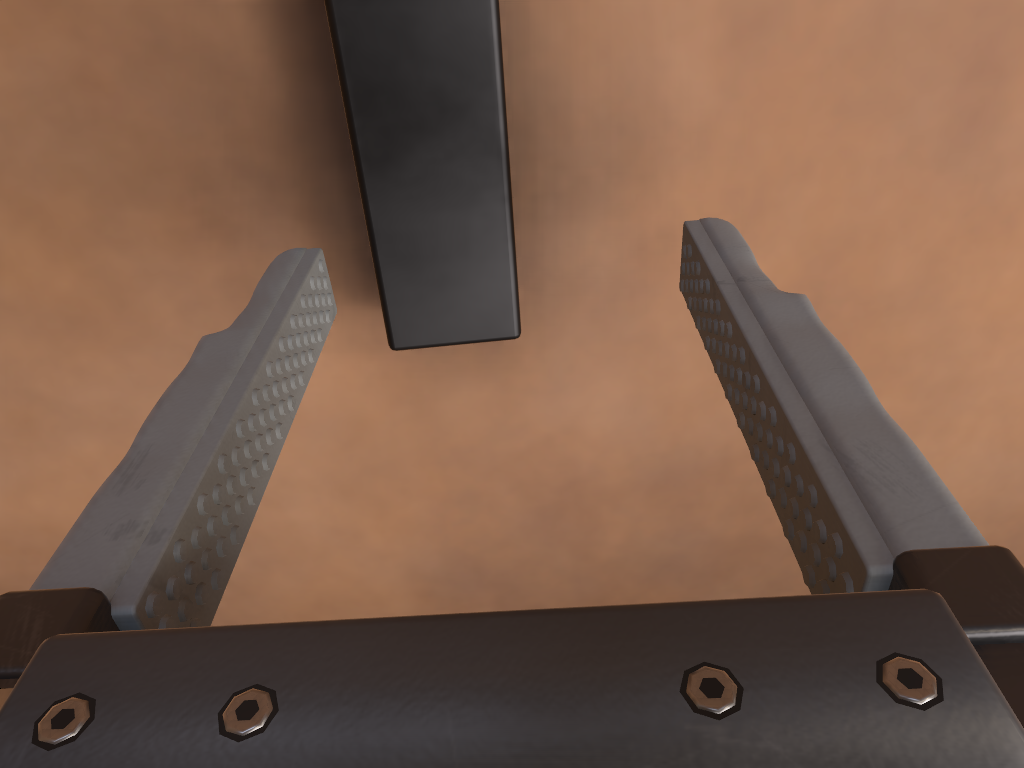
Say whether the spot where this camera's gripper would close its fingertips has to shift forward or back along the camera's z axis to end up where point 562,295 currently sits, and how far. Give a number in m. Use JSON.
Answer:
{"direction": "forward", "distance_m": 0.043}

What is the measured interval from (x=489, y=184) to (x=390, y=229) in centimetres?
2.6

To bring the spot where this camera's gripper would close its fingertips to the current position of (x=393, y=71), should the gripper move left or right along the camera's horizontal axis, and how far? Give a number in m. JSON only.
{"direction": "left", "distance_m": 0.023}

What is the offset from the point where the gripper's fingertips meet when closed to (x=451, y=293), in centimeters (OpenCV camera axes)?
(-1.3, 0.4, 1.3)

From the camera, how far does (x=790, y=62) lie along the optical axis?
0.179 meters

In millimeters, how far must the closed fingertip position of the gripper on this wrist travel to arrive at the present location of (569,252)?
41

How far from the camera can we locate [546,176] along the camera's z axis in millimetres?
190

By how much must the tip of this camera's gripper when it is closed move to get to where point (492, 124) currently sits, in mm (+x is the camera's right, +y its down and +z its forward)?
(-2, -30, -9)

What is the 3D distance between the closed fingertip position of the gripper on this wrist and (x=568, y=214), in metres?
0.040

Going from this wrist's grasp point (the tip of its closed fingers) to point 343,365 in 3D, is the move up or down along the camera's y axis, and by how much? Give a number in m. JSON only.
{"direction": "down", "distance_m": 0.021}

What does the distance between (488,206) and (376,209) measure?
0.026 m

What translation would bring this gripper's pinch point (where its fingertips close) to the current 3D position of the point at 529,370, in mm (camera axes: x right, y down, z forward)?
(7, 23, 57)

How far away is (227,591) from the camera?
0.870 feet

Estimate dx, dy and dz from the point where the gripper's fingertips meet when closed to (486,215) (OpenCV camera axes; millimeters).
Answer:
(-4, -13, 2)

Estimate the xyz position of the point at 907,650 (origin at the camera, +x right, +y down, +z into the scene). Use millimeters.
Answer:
(32, 21, 58)

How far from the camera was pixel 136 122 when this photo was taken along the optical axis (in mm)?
174

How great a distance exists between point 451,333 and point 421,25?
0.235 feet

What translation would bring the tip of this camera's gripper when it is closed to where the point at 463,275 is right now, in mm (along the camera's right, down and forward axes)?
(-10, 0, 10)

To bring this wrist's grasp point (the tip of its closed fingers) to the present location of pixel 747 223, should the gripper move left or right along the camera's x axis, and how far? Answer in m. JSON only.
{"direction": "right", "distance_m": 0.068}

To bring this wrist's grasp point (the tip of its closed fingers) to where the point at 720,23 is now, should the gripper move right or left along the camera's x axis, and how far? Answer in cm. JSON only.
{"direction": "right", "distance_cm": 5.2}
